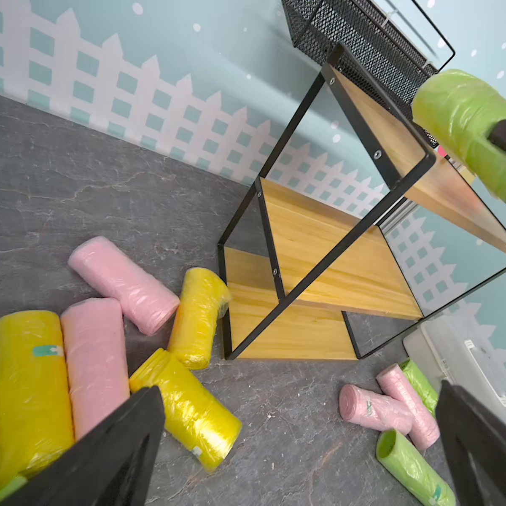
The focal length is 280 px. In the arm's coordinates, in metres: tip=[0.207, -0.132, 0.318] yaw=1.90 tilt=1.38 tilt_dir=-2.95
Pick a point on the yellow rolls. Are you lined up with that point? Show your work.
Yellow rolls: pixel (31, 384)
Going straight down, the gripper lands: below the picture
Error right in the picture ≈ -0.114 m
Error up in the picture ≈ 0.079 m
Picture right, in the arm's axes = (cos(yaw), sin(yaw)) = (cos(1.90), sin(1.90)) = (-0.323, 0.946)
Picture up, in the arm's axes = (-sin(yaw), cos(yaw)) = (-0.946, -0.323)
Move = error right · picture right + error up · picture up = -0.114 · (-0.323, 0.946) + 0.079 · (-0.946, -0.323) = (-0.038, -0.133) m
New position = tip + move = (0.207, -0.132) + (-0.038, -0.133) = (0.169, -0.265) m
Distance to move = √((-0.038)² + (-0.133)²) = 0.138 m
Lined up (within 0.02 m)? 0.138 ≥ 0.02, so no
